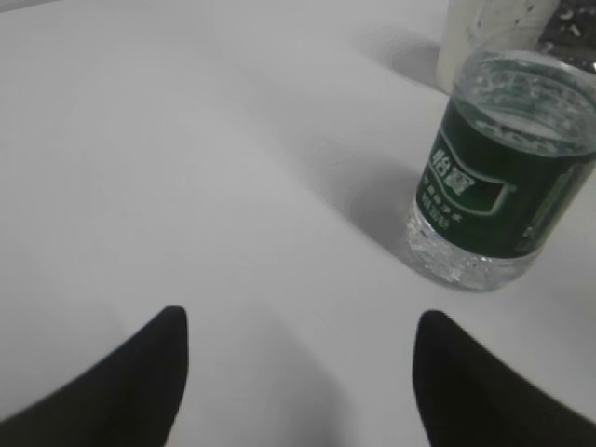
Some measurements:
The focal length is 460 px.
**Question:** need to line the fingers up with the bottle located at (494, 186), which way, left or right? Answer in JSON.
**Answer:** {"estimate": "right"}

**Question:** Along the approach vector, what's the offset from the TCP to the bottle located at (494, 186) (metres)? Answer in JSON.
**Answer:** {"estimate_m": 0.052}

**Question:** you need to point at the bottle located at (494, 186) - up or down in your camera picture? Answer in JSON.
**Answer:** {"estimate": "up"}

